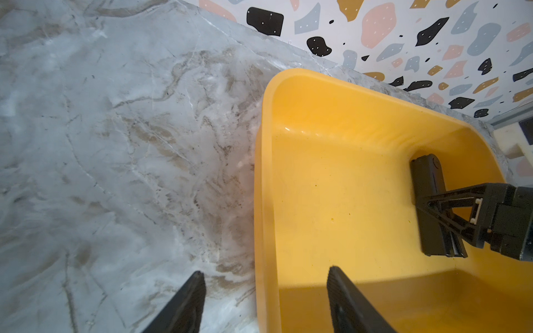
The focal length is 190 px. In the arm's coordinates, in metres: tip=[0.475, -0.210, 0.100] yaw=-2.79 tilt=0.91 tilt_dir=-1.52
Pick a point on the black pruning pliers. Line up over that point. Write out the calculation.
Black pruning pliers: pixel (427, 179)
Where the gripper would land: (230, 268)
Offset right in the picture ≈ 0.263 m
Offset up in the picture ≈ 0.101 m
Picture right, in the arm's axes = (cos(yaw), sin(yaw)) = (cos(-2.79), sin(-2.79)) = (-0.939, -0.344)
Picture up, in the arm's axes = (-sin(yaw), cos(yaw)) = (0.344, -0.939)
Move = offset right × picture right + offset up × picture up = 0.263 × (-0.939, -0.344) + 0.101 × (0.344, -0.939) = (-0.212, -0.185) m
Goal = tip + move = (0.475, -0.210) + (-0.212, -0.185) = (0.263, -0.395) m
Distance to move = √((-0.212)² + (-0.185)²) = 0.281 m
Lined up before moving (within 0.02 m)? 0.281 ≥ 0.02, so no
